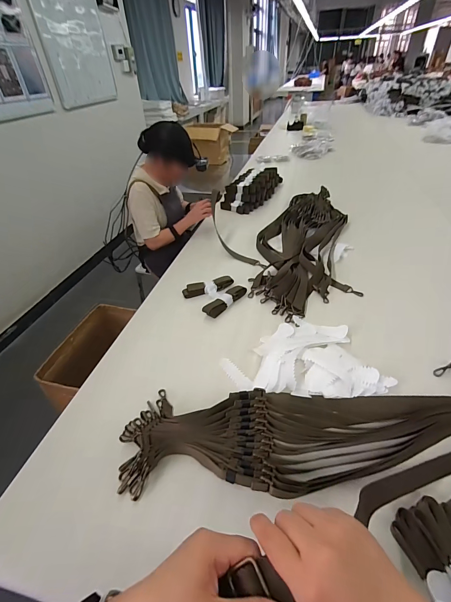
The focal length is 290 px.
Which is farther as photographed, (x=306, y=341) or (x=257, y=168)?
(x=257, y=168)

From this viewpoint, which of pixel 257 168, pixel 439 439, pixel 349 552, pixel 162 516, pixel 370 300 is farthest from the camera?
pixel 257 168

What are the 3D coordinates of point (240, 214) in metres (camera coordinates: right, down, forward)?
(0.088, -0.504, 1.685)

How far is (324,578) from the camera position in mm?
205

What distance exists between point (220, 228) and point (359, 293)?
793mm

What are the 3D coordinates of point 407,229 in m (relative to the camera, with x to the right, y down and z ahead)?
(0.893, -0.351, 1.421)

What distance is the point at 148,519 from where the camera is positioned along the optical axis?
1.846ft

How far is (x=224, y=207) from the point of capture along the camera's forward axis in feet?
5.636

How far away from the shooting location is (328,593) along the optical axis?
0.202 m

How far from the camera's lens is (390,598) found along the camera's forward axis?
20.6 centimetres

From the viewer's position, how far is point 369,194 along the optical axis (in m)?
1.781

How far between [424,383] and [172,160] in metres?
1.262

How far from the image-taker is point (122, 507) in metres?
0.577

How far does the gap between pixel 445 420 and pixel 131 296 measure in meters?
2.033

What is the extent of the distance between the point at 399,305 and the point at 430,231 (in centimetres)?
67.6

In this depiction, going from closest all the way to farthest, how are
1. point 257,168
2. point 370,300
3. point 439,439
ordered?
point 439,439
point 370,300
point 257,168

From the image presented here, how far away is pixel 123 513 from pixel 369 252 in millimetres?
1264

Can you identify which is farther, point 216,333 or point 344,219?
point 344,219

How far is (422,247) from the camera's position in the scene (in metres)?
1.289

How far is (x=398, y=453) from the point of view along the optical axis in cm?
62.5

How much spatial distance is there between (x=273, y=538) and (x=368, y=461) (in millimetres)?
505

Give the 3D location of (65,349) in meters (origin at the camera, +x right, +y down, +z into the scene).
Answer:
(-0.613, 0.185, 1.104)

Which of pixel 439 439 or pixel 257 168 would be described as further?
pixel 257 168
